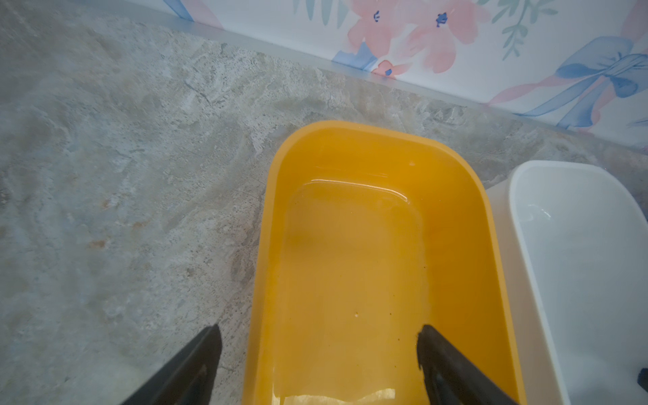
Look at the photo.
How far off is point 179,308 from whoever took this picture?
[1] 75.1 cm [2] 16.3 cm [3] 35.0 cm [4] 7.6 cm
[2] 16.3 cm
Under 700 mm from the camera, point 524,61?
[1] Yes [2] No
[1] Yes
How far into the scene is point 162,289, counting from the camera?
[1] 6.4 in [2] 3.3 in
[1] 6.4 in
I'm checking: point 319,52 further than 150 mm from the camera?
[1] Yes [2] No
[1] Yes
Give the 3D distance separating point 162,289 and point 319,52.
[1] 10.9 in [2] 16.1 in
[1] 10.9 in
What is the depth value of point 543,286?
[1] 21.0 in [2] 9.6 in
[2] 9.6 in
